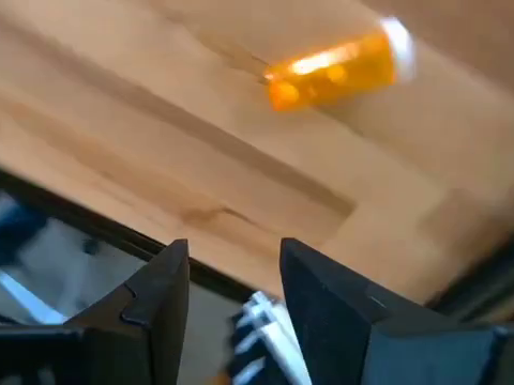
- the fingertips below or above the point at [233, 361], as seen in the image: above
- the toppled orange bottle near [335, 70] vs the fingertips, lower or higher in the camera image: higher
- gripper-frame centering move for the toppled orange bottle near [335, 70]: right: 0.055 m; up: 0.053 m
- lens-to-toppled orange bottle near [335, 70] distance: 0.176 m
